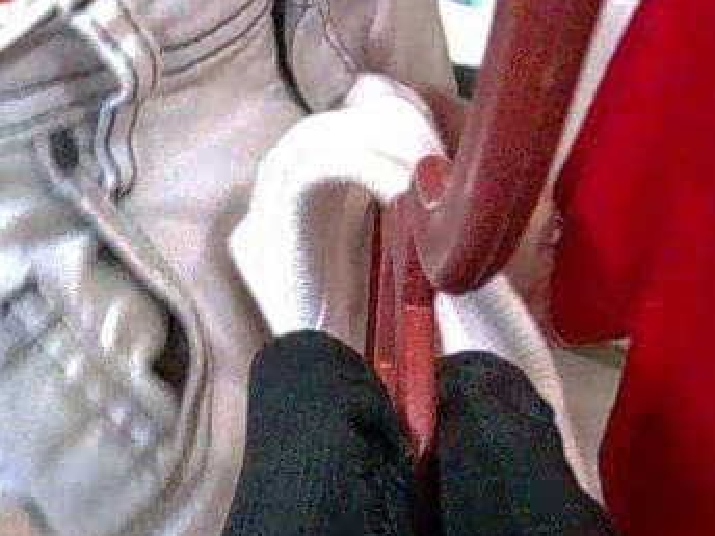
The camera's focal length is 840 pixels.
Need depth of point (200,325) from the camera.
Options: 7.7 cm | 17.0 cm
17.0 cm
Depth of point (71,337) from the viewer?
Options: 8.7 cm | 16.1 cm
16.1 cm
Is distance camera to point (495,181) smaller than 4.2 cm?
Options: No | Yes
No
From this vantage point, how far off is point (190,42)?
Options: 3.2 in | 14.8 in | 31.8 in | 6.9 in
6.9 in
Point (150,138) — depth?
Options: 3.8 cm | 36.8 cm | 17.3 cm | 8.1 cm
17.3 cm
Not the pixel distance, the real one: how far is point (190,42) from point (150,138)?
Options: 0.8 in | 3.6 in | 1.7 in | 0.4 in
0.8 in
